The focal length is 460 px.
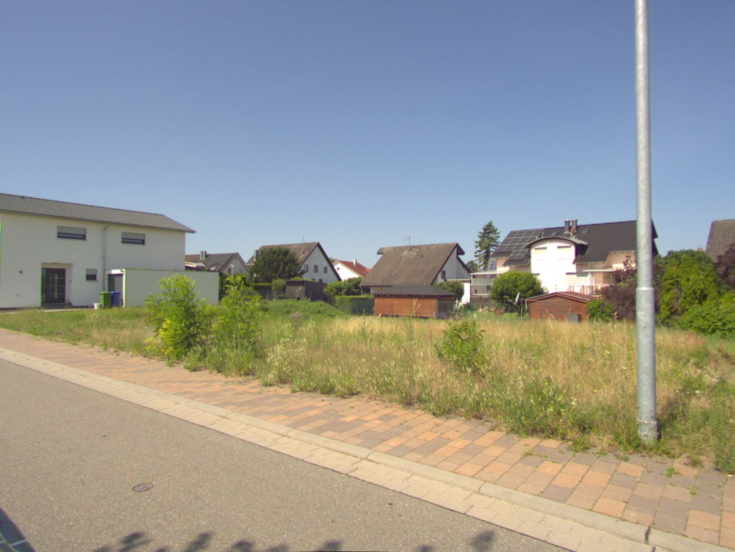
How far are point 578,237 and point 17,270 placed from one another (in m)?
53.0

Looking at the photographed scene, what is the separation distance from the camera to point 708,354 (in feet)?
49.5

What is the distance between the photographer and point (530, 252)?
174ft

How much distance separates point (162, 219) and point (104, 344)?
2868 cm

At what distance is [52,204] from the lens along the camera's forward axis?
3102 cm

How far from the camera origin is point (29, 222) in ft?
88.1

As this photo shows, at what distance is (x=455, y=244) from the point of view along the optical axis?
6524cm

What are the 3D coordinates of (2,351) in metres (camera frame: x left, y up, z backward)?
(8.72, -1.74, -10.53)

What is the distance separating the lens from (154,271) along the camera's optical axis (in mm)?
30722

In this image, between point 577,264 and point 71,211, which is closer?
point 71,211

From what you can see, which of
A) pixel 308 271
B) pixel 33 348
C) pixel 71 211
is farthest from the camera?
pixel 308 271

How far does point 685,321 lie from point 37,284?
37.6 metres

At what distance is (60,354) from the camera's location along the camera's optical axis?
974 cm

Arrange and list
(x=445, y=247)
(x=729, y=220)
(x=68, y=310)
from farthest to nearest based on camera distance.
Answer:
(x=445, y=247)
(x=729, y=220)
(x=68, y=310)

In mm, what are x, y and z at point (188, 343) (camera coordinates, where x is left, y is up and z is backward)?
(3870, -1423, -9733)

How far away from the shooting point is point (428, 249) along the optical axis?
67482 mm

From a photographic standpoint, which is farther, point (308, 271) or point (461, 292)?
point (308, 271)

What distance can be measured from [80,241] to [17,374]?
25384 mm

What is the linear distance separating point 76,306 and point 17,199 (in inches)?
324

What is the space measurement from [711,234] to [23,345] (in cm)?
5510

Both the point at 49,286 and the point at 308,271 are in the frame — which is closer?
the point at 49,286

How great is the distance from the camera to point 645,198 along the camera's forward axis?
400 centimetres

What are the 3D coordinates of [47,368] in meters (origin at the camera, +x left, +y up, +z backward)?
(5.91, -1.66, -8.17)
